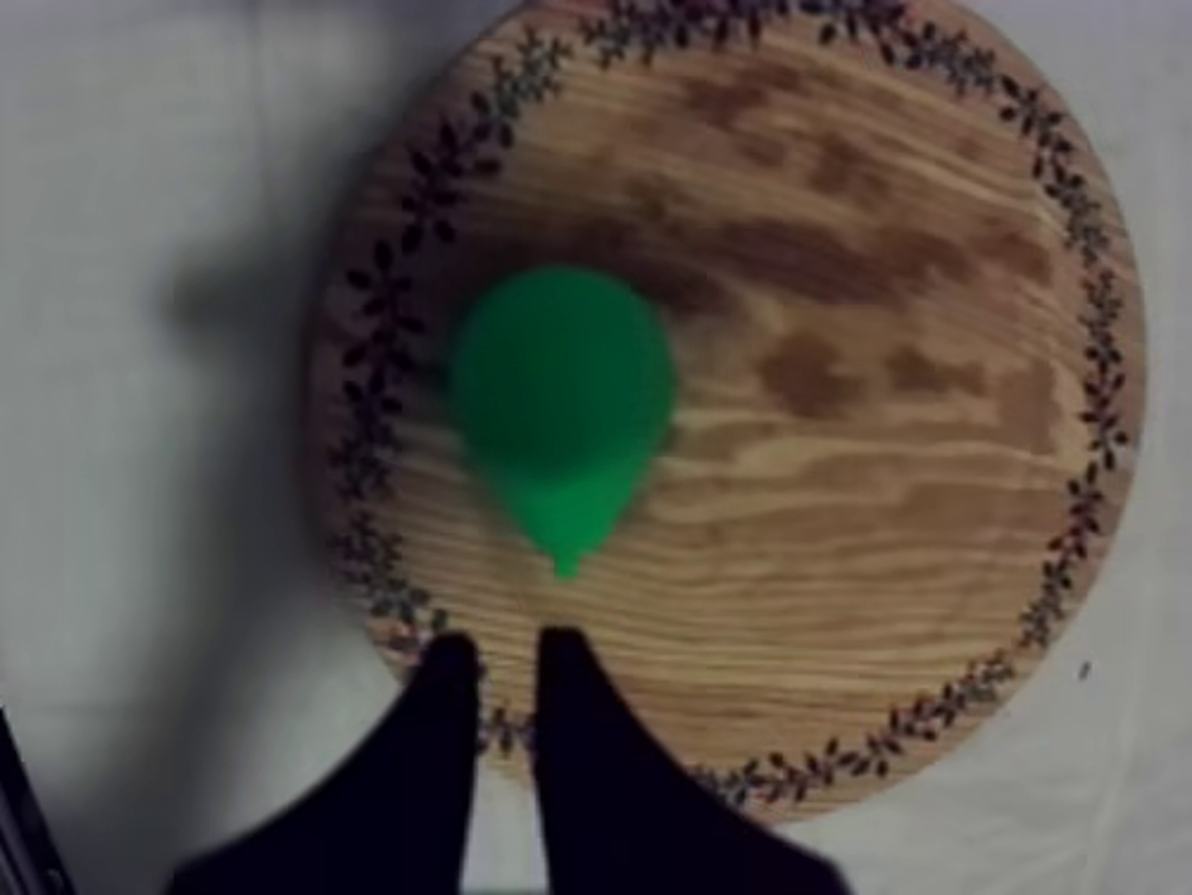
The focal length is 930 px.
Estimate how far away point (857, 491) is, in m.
0.31
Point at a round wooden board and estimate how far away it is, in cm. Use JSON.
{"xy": [862, 477], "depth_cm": 30.5}
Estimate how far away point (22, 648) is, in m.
0.28
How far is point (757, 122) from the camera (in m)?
0.27
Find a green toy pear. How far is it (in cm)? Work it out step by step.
Position in the image: (562, 393)
Edges: (485, 296), (641, 483)
Size in pixels = √((641 - 485)² + (483 - 296)²) = 244 px
True size ≈ 6.5 cm
Distance = focal length · true size / size in pixels = 930 · 6.5 / 244 = 24.8 cm
